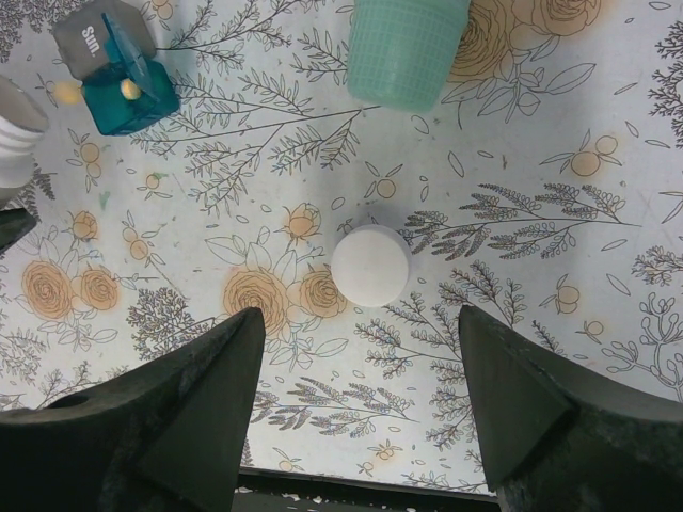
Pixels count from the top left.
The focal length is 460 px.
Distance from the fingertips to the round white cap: 76 millimeters.
